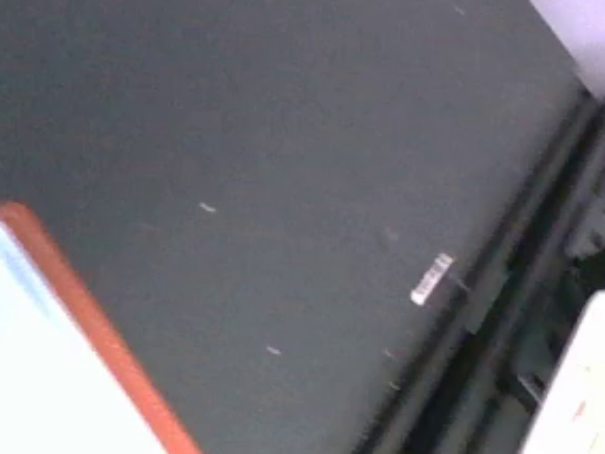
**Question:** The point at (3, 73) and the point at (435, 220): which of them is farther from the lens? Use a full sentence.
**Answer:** Between the point at (435, 220) and the point at (3, 73), the one that lies farther from the camera is the point at (435, 220).

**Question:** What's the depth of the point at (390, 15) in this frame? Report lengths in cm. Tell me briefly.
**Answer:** The point at (390, 15) is at a depth of 49.1 centimeters.

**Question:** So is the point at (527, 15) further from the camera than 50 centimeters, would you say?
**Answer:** yes

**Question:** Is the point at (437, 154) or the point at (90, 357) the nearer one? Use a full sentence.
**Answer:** Of the point at (437, 154) and the point at (90, 357), the lower depth value goes to the point at (90, 357).

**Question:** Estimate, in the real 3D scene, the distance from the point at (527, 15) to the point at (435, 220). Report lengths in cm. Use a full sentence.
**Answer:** Between the point at (527, 15) and the point at (435, 220), the distance is 27.2 centimeters.

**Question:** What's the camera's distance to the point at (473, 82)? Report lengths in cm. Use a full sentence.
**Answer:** Looking through the camera, the point at (473, 82) is about 51.9 centimeters away.

